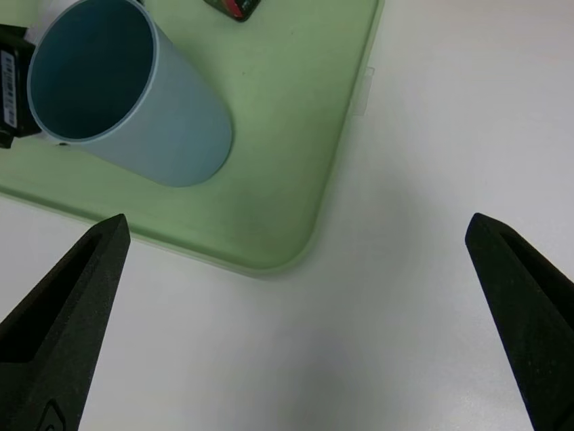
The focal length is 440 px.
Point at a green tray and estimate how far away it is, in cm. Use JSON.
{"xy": [280, 63], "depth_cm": 28.5}
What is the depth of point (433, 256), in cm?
24.4
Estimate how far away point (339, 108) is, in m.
0.27
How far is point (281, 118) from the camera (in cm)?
28.0
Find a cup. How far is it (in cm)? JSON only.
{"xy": [93, 45], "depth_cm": 22.5}
